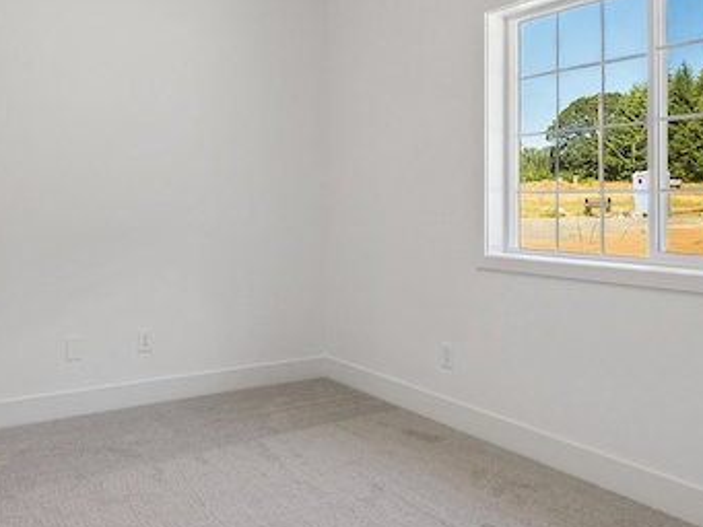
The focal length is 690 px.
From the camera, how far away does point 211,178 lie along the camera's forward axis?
415cm

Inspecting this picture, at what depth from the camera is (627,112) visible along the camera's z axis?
3083 millimetres

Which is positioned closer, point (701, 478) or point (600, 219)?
point (701, 478)

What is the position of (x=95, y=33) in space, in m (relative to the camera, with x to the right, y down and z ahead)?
(-1.42, -1.28, 3.66)

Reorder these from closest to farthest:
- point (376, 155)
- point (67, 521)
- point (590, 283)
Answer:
point (67, 521)
point (590, 283)
point (376, 155)

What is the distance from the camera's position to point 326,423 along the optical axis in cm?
372

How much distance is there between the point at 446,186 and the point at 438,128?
320 mm

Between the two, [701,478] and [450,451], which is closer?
[701,478]

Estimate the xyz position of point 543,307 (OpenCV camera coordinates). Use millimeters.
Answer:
(852, 199, 3245)

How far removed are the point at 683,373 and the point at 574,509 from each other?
656 mm

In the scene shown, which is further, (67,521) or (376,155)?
(376,155)

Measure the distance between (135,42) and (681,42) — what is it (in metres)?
2.72

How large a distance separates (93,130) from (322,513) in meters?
2.39

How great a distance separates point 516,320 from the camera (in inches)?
133

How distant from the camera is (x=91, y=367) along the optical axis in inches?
147

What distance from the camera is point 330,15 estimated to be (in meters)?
4.53

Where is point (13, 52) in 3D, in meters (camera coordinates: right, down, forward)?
(-1.76, -1.10, 3.39)

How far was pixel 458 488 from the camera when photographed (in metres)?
2.92

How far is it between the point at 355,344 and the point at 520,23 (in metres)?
2.10

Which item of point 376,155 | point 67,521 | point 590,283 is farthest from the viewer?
point 376,155

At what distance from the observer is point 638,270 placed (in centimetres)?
286

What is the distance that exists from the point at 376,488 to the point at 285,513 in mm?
434

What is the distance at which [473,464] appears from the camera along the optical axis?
3.19 metres
